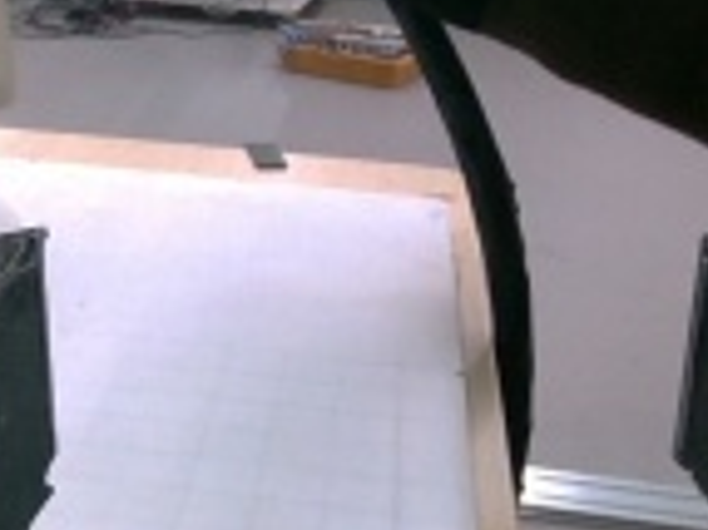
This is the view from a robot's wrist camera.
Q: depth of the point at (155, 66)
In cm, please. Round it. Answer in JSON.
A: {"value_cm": 308}
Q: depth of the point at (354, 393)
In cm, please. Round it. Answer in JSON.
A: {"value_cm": 43}
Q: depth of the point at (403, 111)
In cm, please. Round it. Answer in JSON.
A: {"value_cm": 290}
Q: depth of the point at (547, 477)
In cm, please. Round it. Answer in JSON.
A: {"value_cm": 161}
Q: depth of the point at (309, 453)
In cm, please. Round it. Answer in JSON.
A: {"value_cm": 40}
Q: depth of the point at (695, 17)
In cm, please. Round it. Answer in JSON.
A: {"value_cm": 39}
